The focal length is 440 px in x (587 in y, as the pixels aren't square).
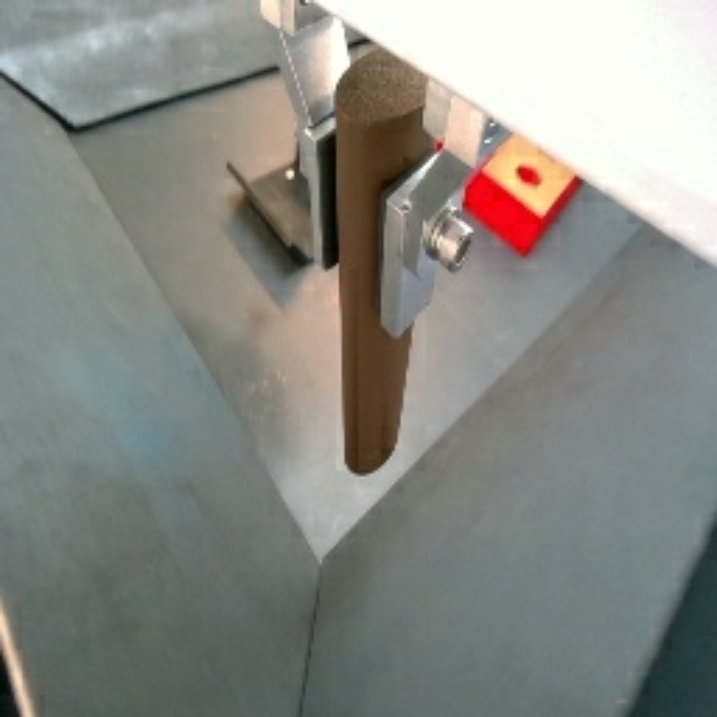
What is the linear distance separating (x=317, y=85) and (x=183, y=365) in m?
0.275

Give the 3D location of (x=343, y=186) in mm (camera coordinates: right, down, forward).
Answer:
(-2, -39, 132)

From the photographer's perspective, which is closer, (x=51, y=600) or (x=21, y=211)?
(x=51, y=600)

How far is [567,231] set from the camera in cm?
58.7

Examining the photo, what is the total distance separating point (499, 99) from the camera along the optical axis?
2.91 inches

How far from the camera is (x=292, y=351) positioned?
42.7 centimetres

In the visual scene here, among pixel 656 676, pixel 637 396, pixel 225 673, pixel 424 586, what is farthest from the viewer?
pixel 637 396

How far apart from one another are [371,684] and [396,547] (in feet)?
0.279

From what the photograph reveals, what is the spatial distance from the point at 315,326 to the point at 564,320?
276 mm

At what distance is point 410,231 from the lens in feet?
0.400

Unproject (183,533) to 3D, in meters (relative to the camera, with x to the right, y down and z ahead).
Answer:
(-0.096, 0.076, 0.250)

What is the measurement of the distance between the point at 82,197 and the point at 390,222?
42.7cm

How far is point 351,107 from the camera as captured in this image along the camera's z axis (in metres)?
0.121

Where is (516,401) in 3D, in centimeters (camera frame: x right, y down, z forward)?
(14.8, 2.9, 38.7)

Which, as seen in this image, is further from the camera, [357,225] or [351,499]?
[351,499]

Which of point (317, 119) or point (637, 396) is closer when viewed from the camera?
point (317, 119)

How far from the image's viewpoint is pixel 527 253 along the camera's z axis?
0.550 meters

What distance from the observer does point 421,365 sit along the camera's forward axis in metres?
0.442

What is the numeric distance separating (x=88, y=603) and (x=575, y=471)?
27.4 cm

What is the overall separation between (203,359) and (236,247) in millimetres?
120

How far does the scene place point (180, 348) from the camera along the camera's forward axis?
14.94 inches

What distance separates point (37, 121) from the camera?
0.478 metres

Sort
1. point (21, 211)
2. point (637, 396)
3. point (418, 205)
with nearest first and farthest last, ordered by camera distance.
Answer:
1. point (418, 205)
2. point (637, 396)
3. point (21, 211)
